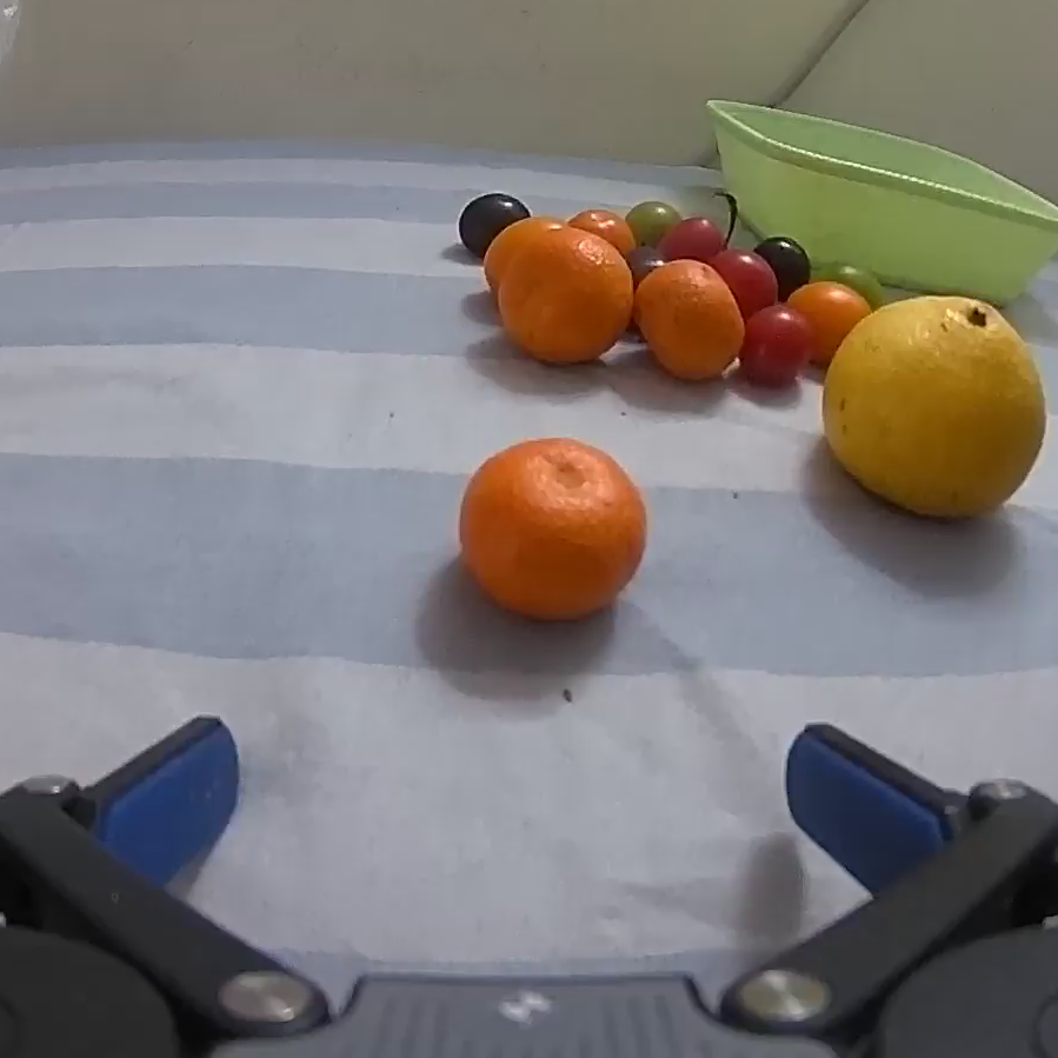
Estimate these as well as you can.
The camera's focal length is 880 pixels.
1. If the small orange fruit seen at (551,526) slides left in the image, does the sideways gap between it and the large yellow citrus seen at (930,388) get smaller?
no
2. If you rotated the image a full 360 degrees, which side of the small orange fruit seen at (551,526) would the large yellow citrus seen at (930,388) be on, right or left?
right
